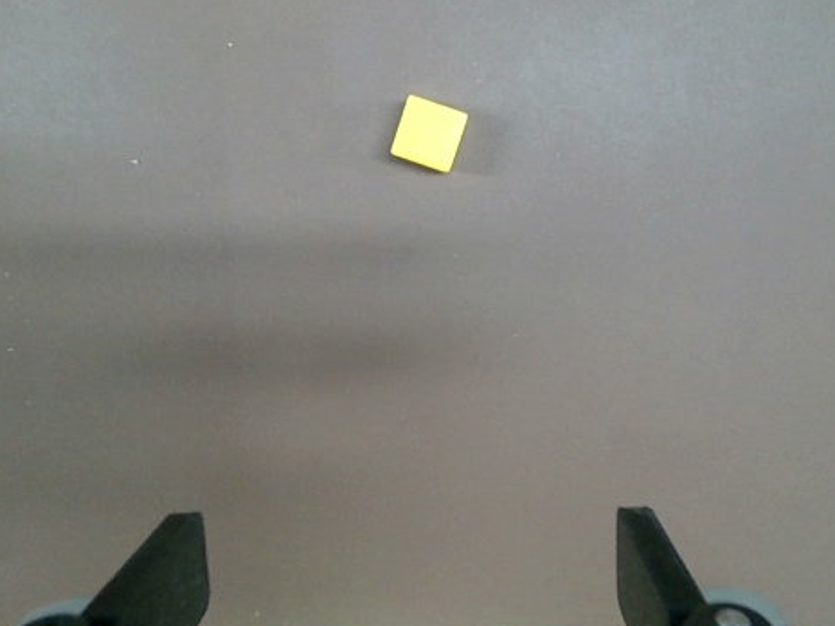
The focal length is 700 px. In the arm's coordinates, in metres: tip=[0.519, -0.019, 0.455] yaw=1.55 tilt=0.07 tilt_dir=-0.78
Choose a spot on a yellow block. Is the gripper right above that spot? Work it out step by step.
Yellow block: at (430, 128)
Going straight down, the gripper lands at: (465, 248)
Offset right in the image ≈ -0.027 m
Offset up in the image ≈ 0.103 m
Image right, in the arm's axes = (cos(yaw), sin(yaw)) = (cos(1.55), sin(1.55)) = (0.021, 1.000)
Image up, in the arm's axes = (-sin(yaw), cos(yaw)) = (-1.000, 0.021)
Move = offset right × image right + offset up × image up = -0.027 × (0.021, 1.000) + 0.103 × (-1.000, 0.021) = (-0.104, -0.025) m
Target = tip + move = (0.519, -0.019) + (-0.104, -0.025) = (0.415, -0.044) m
Length of the move = √((-0.104)² + (-0.025)²) = 0.107 m
Lined up (within 0.02 m)? 0.107 ≥ 0.02, so no
